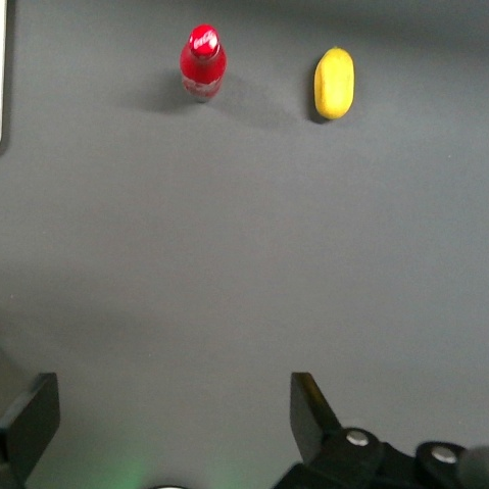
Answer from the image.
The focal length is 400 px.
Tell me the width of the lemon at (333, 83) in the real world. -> 5.1 centimeters
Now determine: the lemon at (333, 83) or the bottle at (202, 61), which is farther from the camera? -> the lemon
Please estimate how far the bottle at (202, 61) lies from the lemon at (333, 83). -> 19.5 centimeters
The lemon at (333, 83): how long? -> 8.9 centimeters
